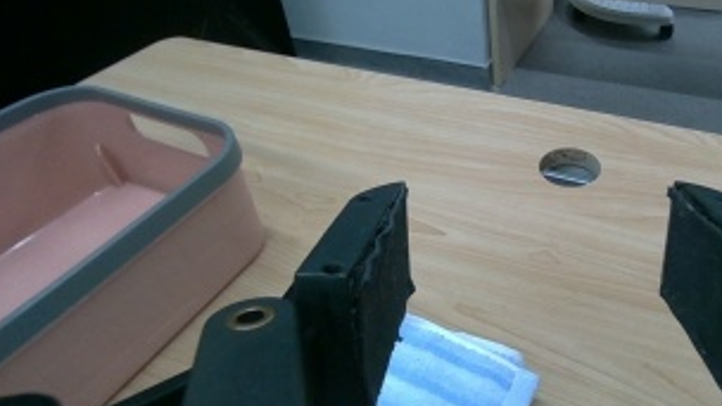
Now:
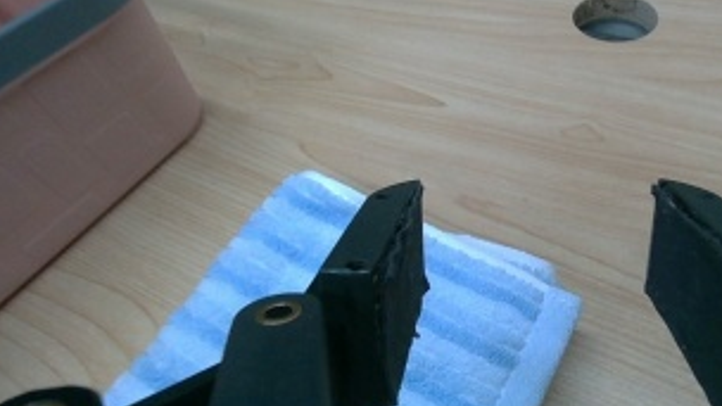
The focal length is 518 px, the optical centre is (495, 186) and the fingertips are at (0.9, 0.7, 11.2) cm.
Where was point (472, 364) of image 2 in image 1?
out of view
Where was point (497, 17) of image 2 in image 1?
[483, 165]
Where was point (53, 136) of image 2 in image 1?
[179, 262]
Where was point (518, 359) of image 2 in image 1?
out of view
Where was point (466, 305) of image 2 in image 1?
[465, 380]
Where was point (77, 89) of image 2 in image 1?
[198, 230]
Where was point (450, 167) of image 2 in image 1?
[449, 282]
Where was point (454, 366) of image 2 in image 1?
out of view
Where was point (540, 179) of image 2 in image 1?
[513, 291]
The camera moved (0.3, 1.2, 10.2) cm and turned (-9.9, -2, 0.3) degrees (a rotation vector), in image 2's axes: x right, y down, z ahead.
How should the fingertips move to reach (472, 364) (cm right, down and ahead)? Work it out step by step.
Match in image 1: out of view, so can't triangulate
Estimated depth ≈ 15.9 cm
Right of the camera = (x − centre x) × depth / focal length = (472 − 495) × 15.9 / 518 = -0.7 cm
Down from the camera = (y − centre y) × depth / focal length = (364 − 186) × 15.9 / 518 = 5.5 cm
Offset = (right, down, depth) − fingertips = (-0.7, 5.5, 15.9) − (0.9, 0.7, 11.2) = (-1.6, 4.8, 4.7) cm
Would closing now pinch that exact spot? no
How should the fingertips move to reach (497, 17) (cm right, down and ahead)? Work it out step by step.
Match in image 1: (483, 165)
Lens distortion: small
Without the rotation = (483, 165) rotated by (9.9, 2, -0.3) degrees = (501, 74)
Shift in y = 74 − 17 = 57 px
Pixels from centre = 74 − 186 = -112 px
Depth = (focal length × move down − pixels from centre × move ahead) / shift = (518 × 1.2 − (-112) × 10.2) / 57 = (621.6 − (-1142.4)) / 57 = 1764 / 57 = 30.9 cm
Right of the camera = (x − centre x) × depth / focal length = (497 − 495) × 30.9 / 518 = 0.1 cm
Down from the camera = (y − centre y) × depth / focal length = (17 − 186) × 30.9 / 518 = -10.1 cm
Offset = (right, down, depth) − fingertips = (0.1, -10.1, 30.9) − (0.9, 0.7, 11.2) = (-0.8, -10.8, 19.7) cm
Would closing now pinch that exact spot? no
